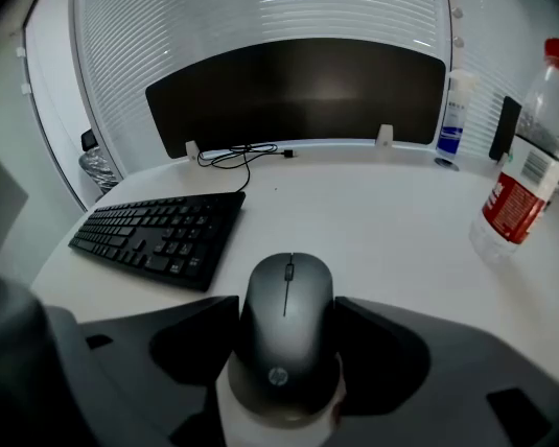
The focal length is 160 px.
Query: Is distance camera to the mouse at (288, 322) smaller than 50 millimeters?
Result: Nope
Query: is point (294, 241) closer than 390 millimeters to the camera
Result: Yep
Query: Checking: how far is point (318, 347) from my camera right now?
Result: 70 millimeters
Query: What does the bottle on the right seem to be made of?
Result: Clear plastic
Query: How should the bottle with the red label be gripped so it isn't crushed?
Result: Gently, around its sides
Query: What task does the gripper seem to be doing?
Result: It seems to be picking up or placing a computer mouse on the desk.
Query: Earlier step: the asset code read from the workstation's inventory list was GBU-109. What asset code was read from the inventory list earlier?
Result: The asset code was GBU-109.
